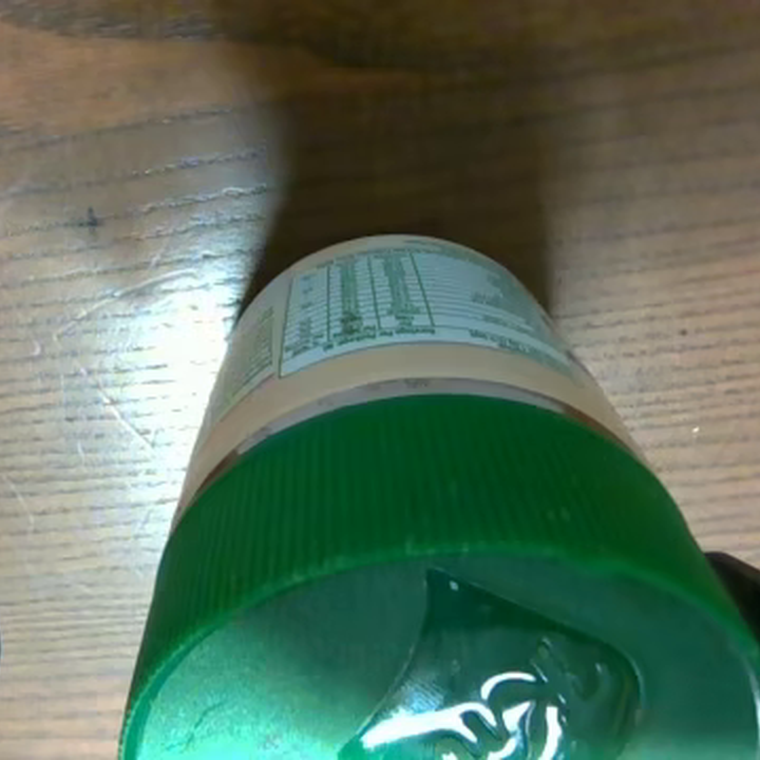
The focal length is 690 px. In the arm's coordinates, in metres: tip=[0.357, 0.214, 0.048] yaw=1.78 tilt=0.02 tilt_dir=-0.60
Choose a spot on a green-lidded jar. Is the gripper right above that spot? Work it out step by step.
Green-lidded jar: pixel (364, 452)
Going straight down, the gripper lands at: (332, 424)
Gap right in the picture ≈ 0.004 m
Gap up in the picture ≈ 0.036 m (measured in the arm's xy plane; from this camera angle, the point appears below the landing spot)
Picture right, in the arm's axes = (cos(yaw), sin(yaw)) = (cos(1.78), sin(1.78)) = (-0.208, 0.978)
Picture up, in the arm's axes = (-sin(yaw), cos(yaw)) = (-0.978, -0.208)
Move = gap right × picture right + gap up × picture up = 0.004 × (-0.208, 0.978) + 0.036 × (-0.978, -0.208) = (-0.036, -0.004) m
Goal = tip + move = (0.357, 0.214) + (-0.036, -0.004) = (0.321, 0.210) m
Length of the move = √((-0.036)² + (-0.004)²) = 0.036 m
Lined up (within 0.02 m)? 0.036 ≥ 0.02, so no
